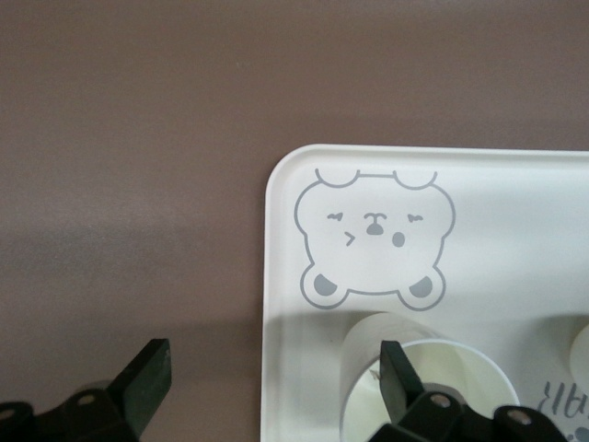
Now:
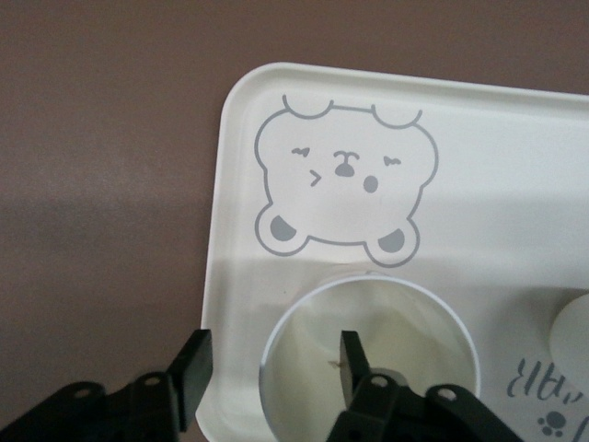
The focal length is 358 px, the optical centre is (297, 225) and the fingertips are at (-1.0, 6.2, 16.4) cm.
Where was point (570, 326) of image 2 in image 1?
[585, 350]
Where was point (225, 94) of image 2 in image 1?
[264, 171]
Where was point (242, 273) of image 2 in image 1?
[293, 327]
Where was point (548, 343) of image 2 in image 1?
[569, 366]
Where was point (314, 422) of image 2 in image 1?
out of view
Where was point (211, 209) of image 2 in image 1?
[263, 274]
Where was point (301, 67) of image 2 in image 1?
[332, 147]
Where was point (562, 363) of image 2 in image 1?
[583, 383]
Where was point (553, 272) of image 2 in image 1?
[566, 304]
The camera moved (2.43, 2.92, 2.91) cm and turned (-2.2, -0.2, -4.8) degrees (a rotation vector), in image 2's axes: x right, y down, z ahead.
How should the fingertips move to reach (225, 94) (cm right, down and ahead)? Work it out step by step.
In image 1: (264, 171)
Lens distortion: small
With the camera's turn undone = (264, 171) rotated by (2.2, 0.2, 4.8) degrees = (270, 154)
Disparity in y = 154 − 94 = 60 px
Pixels from centre = 154 − 225 = -71 px
Depth = (focal length × move down − pixels from centre × move ahead) ÷ disparity = (358 × 2.92 − (-71) × 2.91) ÷ 60 = (1045.36 − (-206.61)) ÷ 60 = 1251.97 ÷ 60 = 20.9 cm
Right of the camera = (x − centre x) × depth ÷ focal length = (225 − 297) × 20.9 ÷ 358 = -4.2 cm
Down from the camera = (y − centre y) × depth ÷ focal length = (94 − 225) × 20.9 ÷ 358 = -7.6 cm
From the fingertips = (right, down, depth) − fingertips = (-4.2, -7.6, 20.9) − (-1.0, 6.2, 16.4) = (-3.2, -13.8, 4.5) cm
Between the fingers? no
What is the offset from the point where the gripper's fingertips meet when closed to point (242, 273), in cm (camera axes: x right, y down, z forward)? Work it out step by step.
In image 1: (293, 327)
Lens distortion: small
With the camera's turn undone = (293, 327) rotated by (2.2, 0.2, 4.8) degrees = (286, 312)
Disparity in x = 286 − 242 = 44 px
Pixels from centre = 286 − 297 = -11 px
Depth = (focal length × move right − pixels from centre × move ahead) ÷ disparity = (358 × 2.43 − (-11) × 2.91) ÷ 44 = (869.94 − (-32.01)) ÷ 44 = 901.95 ÷ 44 = 20.5 cm
Right of the camera = (x − centre x) × depth ÷ focal length = (242 − 297) × 20.5 ÷ 358 = -3.1 cm
Down from the camera = (y − centre y) × depth ÷ focal length = (273 − 225) × 20.5 ÷ 358 = 2.7 cm
From the fingertips = (right, down, depth) − fingertips = (-3.1, 2.7, 20.5) − (-1.0, 6.2, 16.4) = (-2.1, -3.5, 4.1) cm
Between the fingers? no
